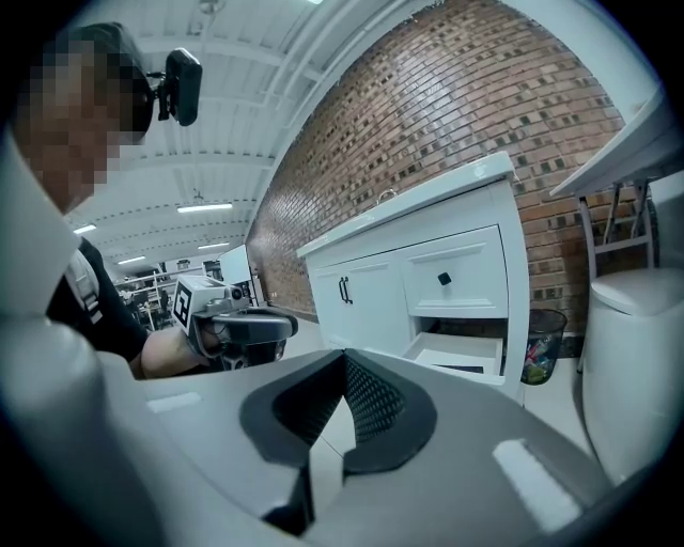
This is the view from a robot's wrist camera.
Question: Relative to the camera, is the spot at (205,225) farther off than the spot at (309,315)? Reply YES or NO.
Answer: YES

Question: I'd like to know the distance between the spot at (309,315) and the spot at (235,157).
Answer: approx. 3.10 m

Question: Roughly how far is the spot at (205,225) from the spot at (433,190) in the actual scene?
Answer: approx. 5.24 m

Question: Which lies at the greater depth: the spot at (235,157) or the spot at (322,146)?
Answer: the spot at (235,157)

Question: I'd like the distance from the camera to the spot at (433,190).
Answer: approx. 0.34 m

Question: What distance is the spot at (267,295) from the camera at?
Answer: approx. 4.09 m

